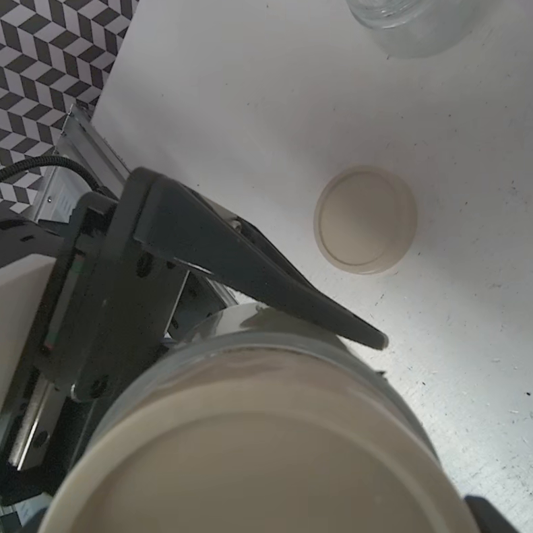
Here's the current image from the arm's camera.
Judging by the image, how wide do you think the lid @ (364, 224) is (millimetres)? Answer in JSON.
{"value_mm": 79}

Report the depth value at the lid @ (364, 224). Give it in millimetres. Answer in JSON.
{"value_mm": 356}

